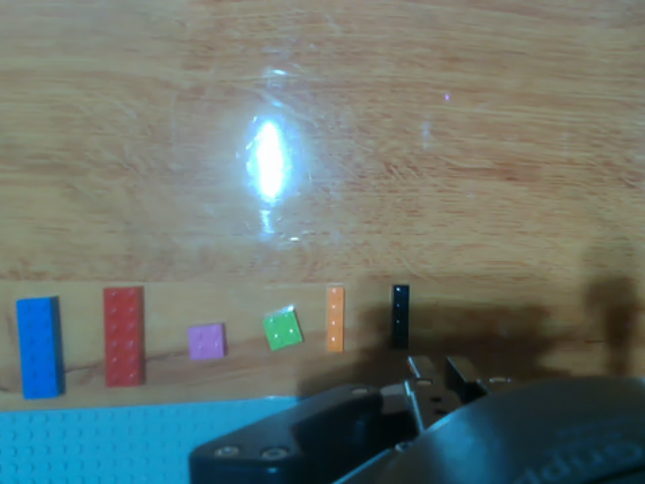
Question: How far away does the spot at (118, 456) sit from the point where this was shot? Use mm. Roughly is fine.
Answer: Looks like 289 mm.

Question: Give me the range from the camera to the spot at (278, 198). Use mm. Roughly is fine.
Answer: It's roughly 293 mm from the lens.

Question: In this picture, how far from the camera is the spot at (63, 339)? Use mm. Roughly is fine.
Answer: Looks like 293 mm.

Question: please estimate depth for the spot at (192, 129)
Use mm. Roughly is fine.
Answer: Close to 294 mm.

Question: how far away is the spot at (235, 445) from the camera in this shot
Use mm. Roughly is fine.
Answer: Estimated at 113 mm.

Question: Looking at this photo, what's the depth of the spot at (422, 148)? Use mm. Roughly is fine.
Answer: The spot at (422, 148) sits about 293 mm away.

Question: Please determine how far apart the spot at (422, 148) and the spot at (192, 129) are. Use mm. Roughly is fine.
Answer: Just about 111 mm.

Question: how far between the spot at (63, 339) and the spot at (118, 456)
Use mm. Roughly is fine.
Answer: About 61 mm.

